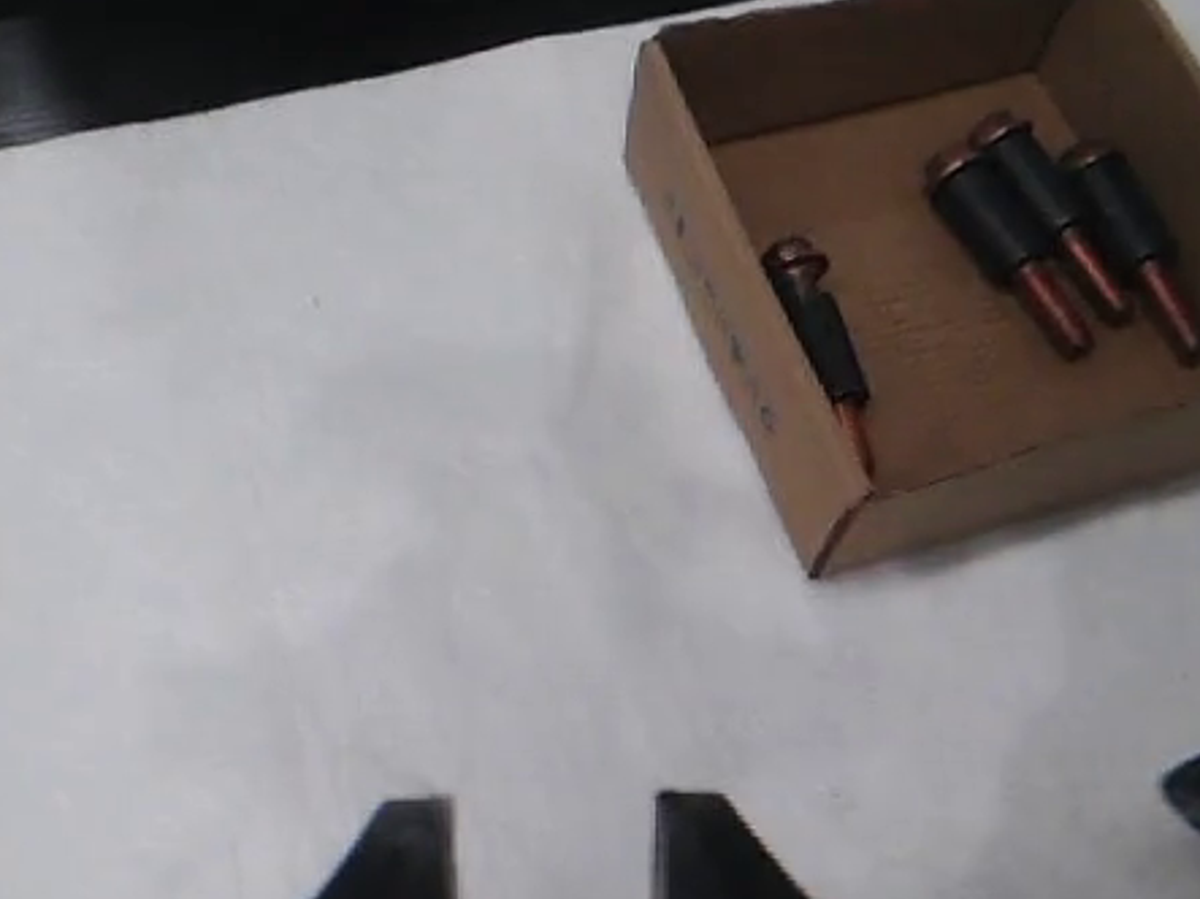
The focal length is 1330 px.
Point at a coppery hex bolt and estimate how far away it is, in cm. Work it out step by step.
Location: (968, 190)
Edges: (936, 155), (1093, 345)
Size in the image = √((1093 − 936)² + (345 − 155)²) = 246 px
True size ≈ 7.7 cm
Depth = focal length × true size / size in the image = 1330 × 7.7 / 246 = 41.6 cm
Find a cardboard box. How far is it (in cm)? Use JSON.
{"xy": [795, 117], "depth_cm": 43.2}
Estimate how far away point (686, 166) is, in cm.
37.5
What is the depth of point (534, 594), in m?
0.360
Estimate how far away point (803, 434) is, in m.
0.345
